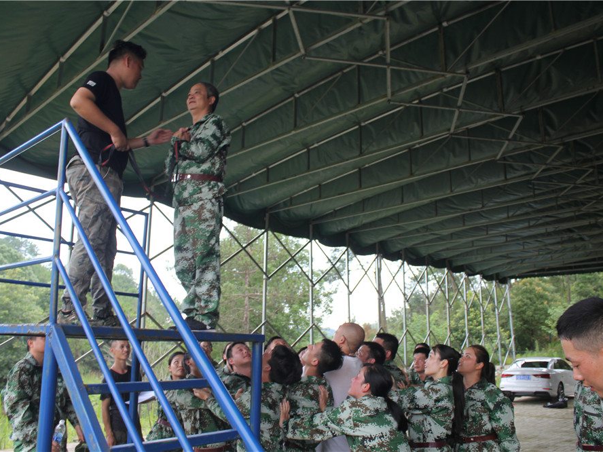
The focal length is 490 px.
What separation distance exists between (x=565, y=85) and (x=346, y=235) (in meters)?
6.23

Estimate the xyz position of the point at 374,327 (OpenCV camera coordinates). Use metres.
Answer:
(2.63, 3.66, 17.76)

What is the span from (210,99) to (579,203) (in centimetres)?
1029

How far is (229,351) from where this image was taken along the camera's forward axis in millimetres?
3476

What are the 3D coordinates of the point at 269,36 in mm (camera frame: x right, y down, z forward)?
(-339, -1983, 5146)

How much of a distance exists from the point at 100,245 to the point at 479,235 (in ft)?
37.1

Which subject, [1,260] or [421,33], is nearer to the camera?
[421,33]

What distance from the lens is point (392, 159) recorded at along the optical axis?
835cm

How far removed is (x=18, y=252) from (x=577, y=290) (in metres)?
30.5

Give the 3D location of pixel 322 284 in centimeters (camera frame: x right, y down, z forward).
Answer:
(76, 213, 1805)

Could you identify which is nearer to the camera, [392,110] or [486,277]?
[392,110]

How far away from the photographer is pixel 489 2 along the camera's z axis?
4.93 m

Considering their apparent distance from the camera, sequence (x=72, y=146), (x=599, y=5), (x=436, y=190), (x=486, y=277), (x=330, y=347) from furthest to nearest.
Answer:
(x=486, y=277) > (x=436, y=190) > (x=72, y=146) > (x=599, y=5) > (x=330, y=347)

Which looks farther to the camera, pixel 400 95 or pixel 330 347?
pixel 400 95

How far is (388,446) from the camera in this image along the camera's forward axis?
2.79 meters

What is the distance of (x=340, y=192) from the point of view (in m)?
8.89

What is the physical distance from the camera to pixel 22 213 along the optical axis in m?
5.68

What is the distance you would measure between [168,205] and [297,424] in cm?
545

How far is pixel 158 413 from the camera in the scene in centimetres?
367

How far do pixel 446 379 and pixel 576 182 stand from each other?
21.1ft

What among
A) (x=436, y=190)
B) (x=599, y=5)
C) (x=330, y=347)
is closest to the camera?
(x=330, y=347)

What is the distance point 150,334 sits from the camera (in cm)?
206

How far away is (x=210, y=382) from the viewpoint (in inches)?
58.2
